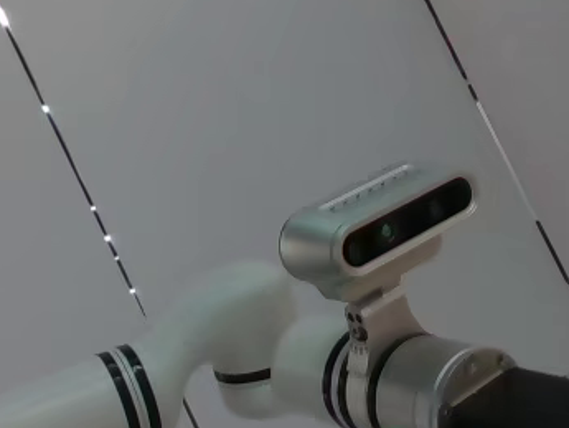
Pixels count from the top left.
Prompt: Guess how far the spot at pixel (x=427, y=2) is from the lens. (Unit: centimeters)
Response: 108.6 cm

Prompt: Find the depth of the spot at pixel (x=65, y=118). (Unit: centimeters)
Response: 98.2 cm

Prompt: how far apart the spot at pixel (x=12, y=238) and the spot at pixel (x=444, y=88)
(Unit: centimeters)
Response: 47.0 cm

Prompt: Distance of the spot at pixel (x=258, y=71) from the lens? (Unit: centimeters)
Response: 103.5 cm

Prompt: distance camera the spot at pixel (x=444, y=88)
(Unit: centimeters)
Response: 107.2 cm

